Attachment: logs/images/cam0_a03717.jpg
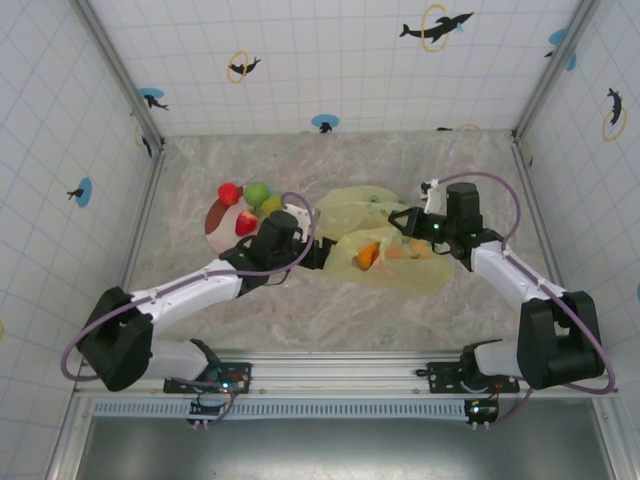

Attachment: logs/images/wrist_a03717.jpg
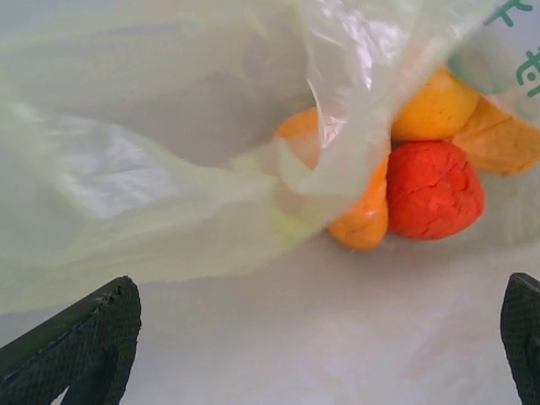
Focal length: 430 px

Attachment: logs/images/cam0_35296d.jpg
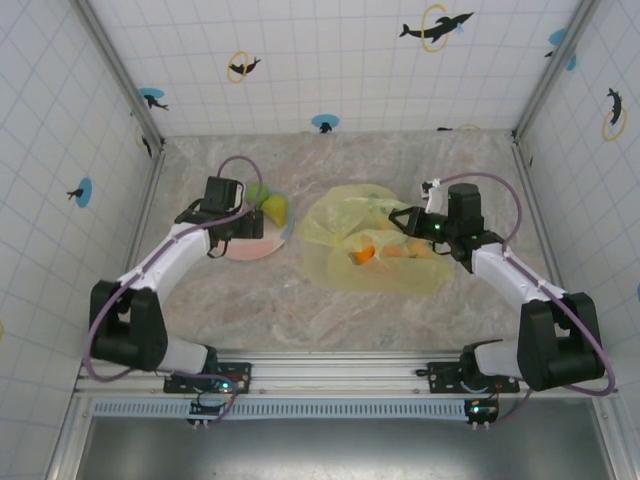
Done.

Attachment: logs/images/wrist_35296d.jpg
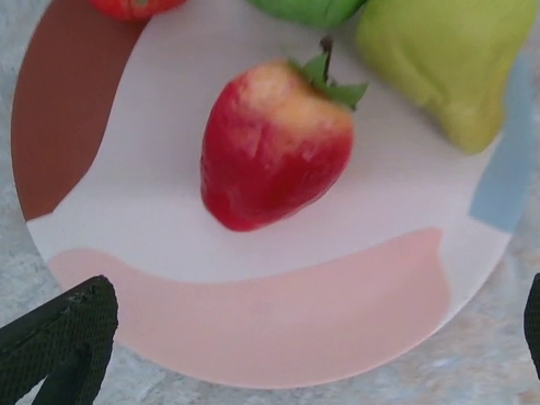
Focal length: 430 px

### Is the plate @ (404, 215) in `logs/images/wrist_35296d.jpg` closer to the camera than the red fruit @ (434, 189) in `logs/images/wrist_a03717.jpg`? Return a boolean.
True

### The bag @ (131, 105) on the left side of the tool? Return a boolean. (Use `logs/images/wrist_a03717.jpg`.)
True

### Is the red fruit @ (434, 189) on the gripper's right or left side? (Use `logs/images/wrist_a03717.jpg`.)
right

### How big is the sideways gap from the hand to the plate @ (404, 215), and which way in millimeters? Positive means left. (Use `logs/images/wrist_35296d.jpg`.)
-41

